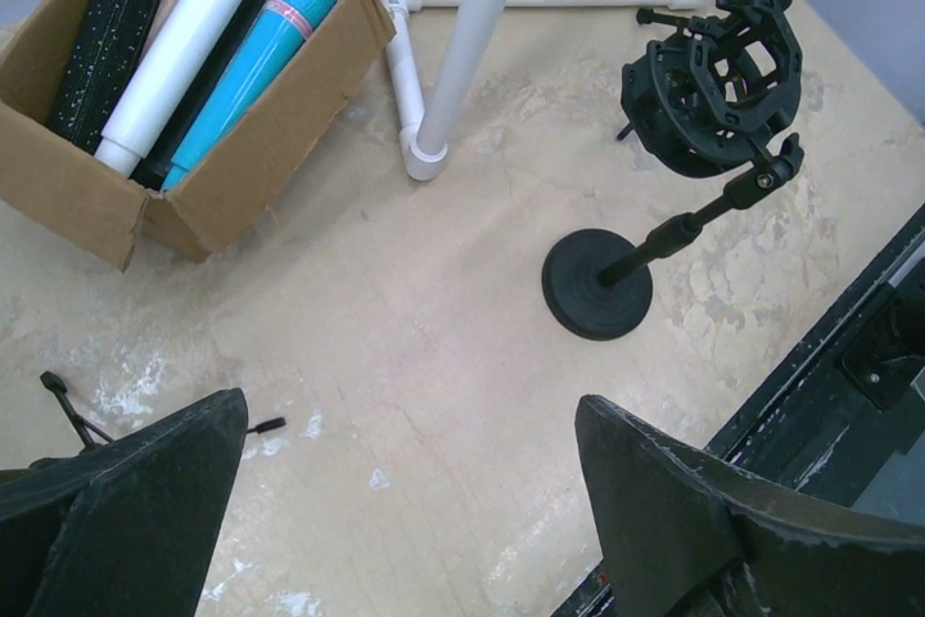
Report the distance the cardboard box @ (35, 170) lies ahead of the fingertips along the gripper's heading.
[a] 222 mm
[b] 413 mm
[a] 222 mm
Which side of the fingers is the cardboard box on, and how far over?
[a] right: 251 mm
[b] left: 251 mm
[b] left: 251 mm
